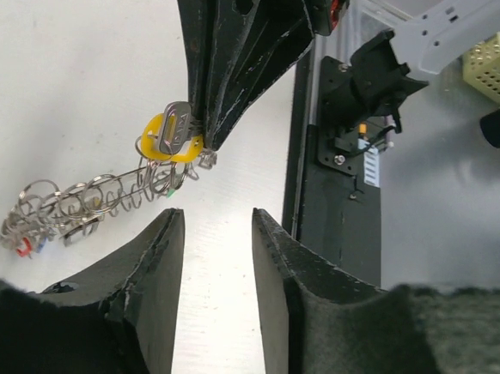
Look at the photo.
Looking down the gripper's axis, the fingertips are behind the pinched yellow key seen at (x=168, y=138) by 4.0 cm.
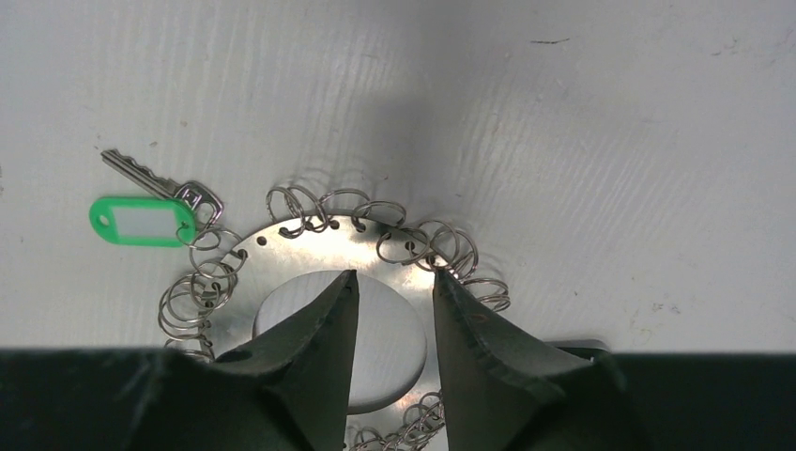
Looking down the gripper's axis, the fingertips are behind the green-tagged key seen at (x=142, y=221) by 3.6 cm.
